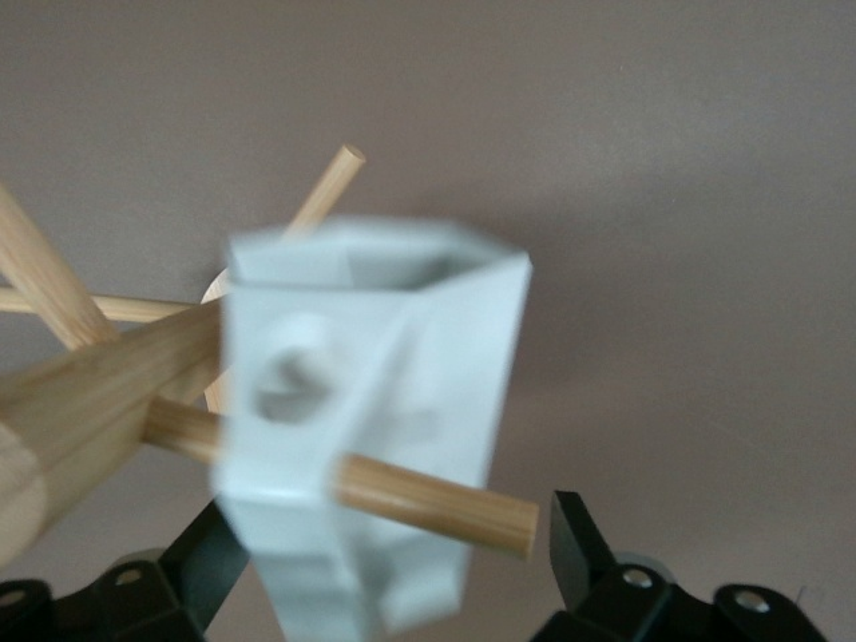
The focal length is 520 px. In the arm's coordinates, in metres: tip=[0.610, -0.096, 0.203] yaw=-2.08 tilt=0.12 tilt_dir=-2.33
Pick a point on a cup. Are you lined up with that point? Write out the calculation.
Cup: pixel (367, 428)
Spot straight below the gripper: (399, 522)
Gap right in the image ≈ -0.007 m
Gap up in the image ≈ 0.046 m
Image right, in the arm's axes = (cos(yaw), sin(yaw)) = (cos(-2.08), sin(-2.08)) = (-0.487, -0.873)
Image up, in the arm's axes = (-sin(yaw), cos(yaw)) = (0.873, -0.487)
Move = gap right × image right + gap up × image up = -0.007 × (-0.487, -0.873) + 0.046 × (0.873, -0.487) = (0.044, -0.016) m
New position = tip + move = (0.610, -0.096) + (0.044, -0.016) = (0.654, -0.112) m
Length of the move = √(0.044² + (-0.016)²) = 0.047 m
Lined up (within 0.02 m)? 0.047 ≥ 0.02, so no
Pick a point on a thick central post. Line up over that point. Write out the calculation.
Thick central post: pixel (80, 409)
Spot straight below the gripper: (399, 522)
Gap right in the image ≈ -0.054 m
Gap up in the image ≈ 0.058 m
Image right, in the arm's axes = (cos(yaw), sin(yaw)) = (cos(-2.08), sin(-2.08)) = (-0.487, -0.873)
Image up, in the arm's axes = (-sin(yaw), cos(yaw)) = (0.873, -0.487)
Move = gap right × image right + gap up × image up = -0.054 × (-0.487, -0.873) + 0.058 × (0.873, -0.487) = (0.077, 0.019) m
New position = tip + move = (0.610, -0.096) + (0.077, 0.019) = (0.687, -0.077) m
Length of the move = √(0.077² + 0.019²) = 0.079 m
Lined up before the move (within 0.02 m)? 0.079 ≥ 0.02, so no
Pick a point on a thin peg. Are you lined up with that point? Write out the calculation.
Thin peg: pixel (403, 488)
Spot straight below the gripper: (399, 522)
Gap right in the image ≈ -0.001 m
Gap up in the image ≈ 0.042 m
Image right, in the arm's axes = (cos(yaw), sin(yaw)) = (cos(-2.08), sin(-2.08)) = (-0.487, -0.873)
Image up, in the arm's axes = (-sin(yaw), cos(yaw)) = (0.873, -0.487)
Move = gap right × image right + gap up × image up = -0.001 × (-0.487, -0.873) + 0.042 × (0.873, -0.487) = (0.037, -0.020) m
New position = tip + move = (0.610, -0.096) + (0.037, -0.020) = (0.647, -0.116) m
Length of the move = √(0.037² + (-0.020)²) = 0.042 m
Lined up (within 0.02 m)? 0.042 ≥ 0.02, so no
